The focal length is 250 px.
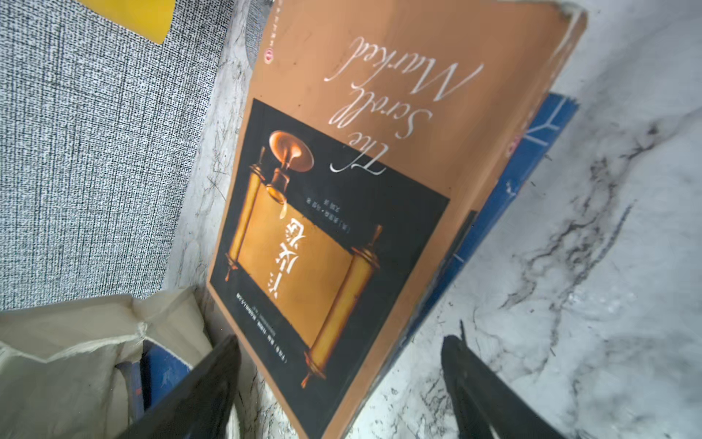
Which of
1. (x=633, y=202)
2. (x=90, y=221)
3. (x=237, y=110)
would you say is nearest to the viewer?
(x=633, y=202)

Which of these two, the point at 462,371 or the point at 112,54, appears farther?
the point at 112,54

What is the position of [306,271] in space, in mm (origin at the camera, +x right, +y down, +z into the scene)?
(-20, 29, 137)

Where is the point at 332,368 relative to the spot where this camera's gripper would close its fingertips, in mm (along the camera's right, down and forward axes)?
(-6, 23, 31)

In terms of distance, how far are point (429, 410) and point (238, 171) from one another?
19.6 centimetres

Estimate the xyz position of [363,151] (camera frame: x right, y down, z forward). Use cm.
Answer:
(0.9, -2.7, 11.5)

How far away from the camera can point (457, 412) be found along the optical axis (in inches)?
3.50

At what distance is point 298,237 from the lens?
140 millimetres

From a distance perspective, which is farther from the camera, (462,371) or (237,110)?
(237,110)

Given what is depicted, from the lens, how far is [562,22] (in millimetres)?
74

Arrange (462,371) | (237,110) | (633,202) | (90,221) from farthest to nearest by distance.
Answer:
(90,221)
(237,110)
(633,202)
(462,371)

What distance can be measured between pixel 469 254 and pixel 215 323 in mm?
393

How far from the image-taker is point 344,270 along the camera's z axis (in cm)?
12.2

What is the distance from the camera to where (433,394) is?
6.23 inches

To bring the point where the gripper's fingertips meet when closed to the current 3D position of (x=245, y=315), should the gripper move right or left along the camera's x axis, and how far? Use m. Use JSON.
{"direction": "left", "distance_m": 0.068}

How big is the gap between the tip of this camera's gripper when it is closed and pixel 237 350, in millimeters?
41

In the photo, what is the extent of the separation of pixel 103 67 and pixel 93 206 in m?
0.235

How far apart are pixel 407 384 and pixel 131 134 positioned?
21.73 inches

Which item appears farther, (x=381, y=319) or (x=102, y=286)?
(x=102, y=286)

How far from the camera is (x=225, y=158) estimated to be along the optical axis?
1.253 ft

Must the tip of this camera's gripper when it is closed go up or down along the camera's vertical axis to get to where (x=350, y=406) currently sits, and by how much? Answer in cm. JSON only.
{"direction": "down", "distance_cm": 3.7}

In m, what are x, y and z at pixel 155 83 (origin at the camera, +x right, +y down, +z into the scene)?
(-0.320, -0.208, 0.419)

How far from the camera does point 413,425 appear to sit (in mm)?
166

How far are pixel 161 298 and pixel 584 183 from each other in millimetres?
448

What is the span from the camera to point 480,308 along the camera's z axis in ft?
0.467

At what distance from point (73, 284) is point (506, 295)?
2.460 feet

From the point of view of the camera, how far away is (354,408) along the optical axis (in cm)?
11.9
